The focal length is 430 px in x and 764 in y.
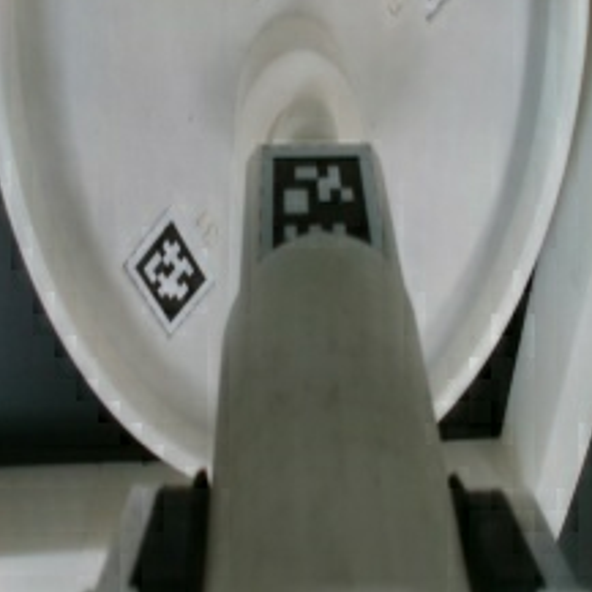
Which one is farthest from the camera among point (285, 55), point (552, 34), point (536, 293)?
point (536, 293)

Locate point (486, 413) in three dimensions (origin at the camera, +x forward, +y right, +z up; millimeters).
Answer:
(220, 97, -34)

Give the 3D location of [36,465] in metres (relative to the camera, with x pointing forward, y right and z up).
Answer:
(0.205, -0.122, -0.045)

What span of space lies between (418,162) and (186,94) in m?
0.092

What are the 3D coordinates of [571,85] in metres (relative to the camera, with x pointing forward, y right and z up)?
(0.154, 0.099, 0.042)

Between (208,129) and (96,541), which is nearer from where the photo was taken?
(208,129)

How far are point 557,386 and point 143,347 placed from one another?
0.581 feet

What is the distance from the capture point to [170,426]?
19.1 centimetres

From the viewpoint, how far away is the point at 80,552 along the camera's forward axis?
0.632 feet

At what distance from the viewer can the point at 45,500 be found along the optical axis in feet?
0.660

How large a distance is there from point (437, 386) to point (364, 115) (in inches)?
3.22

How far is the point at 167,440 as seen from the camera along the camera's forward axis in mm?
189

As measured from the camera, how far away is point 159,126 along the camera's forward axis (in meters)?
0.158

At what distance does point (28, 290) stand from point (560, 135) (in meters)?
0.210

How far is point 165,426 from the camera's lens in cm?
18.9

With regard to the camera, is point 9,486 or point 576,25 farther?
point 9,486

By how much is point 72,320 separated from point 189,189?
53 millimetres

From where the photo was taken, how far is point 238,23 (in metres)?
0.150

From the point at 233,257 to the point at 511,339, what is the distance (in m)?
0.133

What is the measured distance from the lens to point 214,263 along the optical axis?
178 millimetres

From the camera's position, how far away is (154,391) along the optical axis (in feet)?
0.618

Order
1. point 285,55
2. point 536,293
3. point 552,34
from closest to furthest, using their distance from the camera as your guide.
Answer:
point 285,55
point 552,34
point 536,293

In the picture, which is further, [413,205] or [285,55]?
[413,205]
